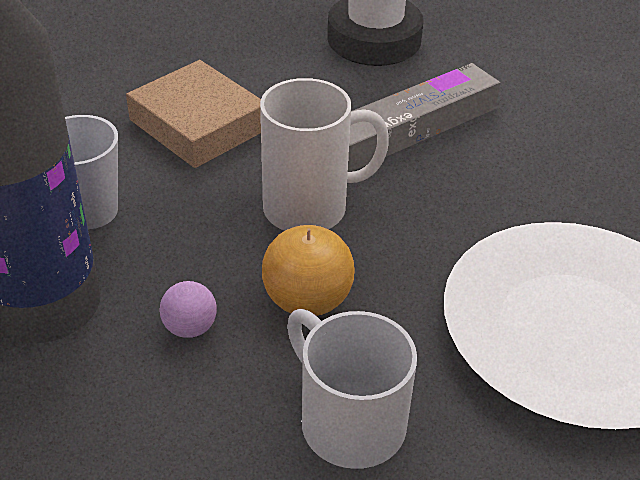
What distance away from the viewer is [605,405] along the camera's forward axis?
0.658 m

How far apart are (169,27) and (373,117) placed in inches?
14.62

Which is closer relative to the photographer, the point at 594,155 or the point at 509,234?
the point at 509,234

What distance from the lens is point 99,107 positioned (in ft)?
3.038

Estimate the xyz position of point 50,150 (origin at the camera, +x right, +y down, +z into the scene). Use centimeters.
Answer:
(-17.6, -5.9, 60.5)

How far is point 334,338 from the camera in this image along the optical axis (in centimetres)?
63.9

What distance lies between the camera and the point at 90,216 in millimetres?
784

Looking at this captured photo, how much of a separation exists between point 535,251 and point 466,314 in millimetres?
100

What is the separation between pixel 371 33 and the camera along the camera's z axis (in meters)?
0.974

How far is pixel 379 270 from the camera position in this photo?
0.767 m

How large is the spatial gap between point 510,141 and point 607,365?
28.2 cm

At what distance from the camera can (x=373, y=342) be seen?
64.4 cm

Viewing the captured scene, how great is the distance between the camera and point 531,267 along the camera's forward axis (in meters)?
0.763

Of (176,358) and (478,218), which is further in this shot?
(478,218)

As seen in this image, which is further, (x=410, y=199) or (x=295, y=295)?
(x=410, y=199)

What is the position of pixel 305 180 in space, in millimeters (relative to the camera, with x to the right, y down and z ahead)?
(-12, -49, 756)

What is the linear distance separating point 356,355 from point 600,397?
18.0 cm
